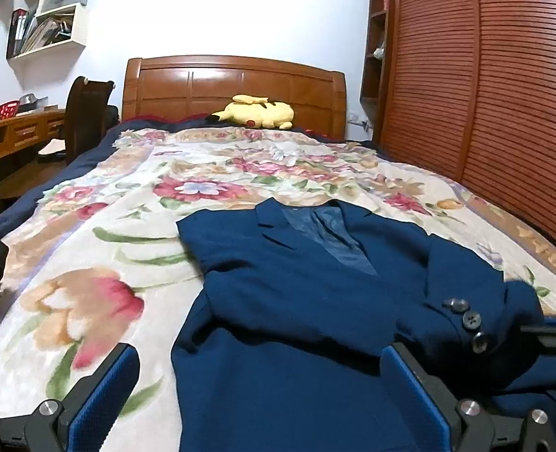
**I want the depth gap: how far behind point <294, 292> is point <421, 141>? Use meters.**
1.000

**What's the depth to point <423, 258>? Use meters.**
0.374

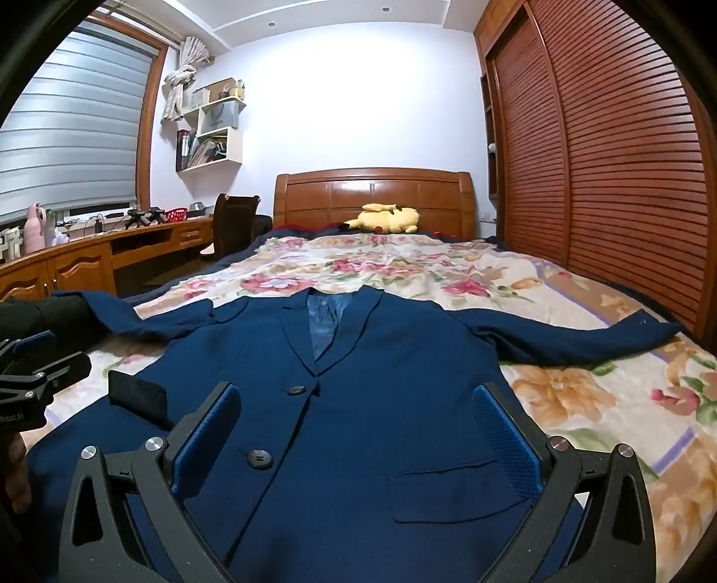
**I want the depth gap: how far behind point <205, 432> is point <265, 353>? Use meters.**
0.289

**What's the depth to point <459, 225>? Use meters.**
1.741

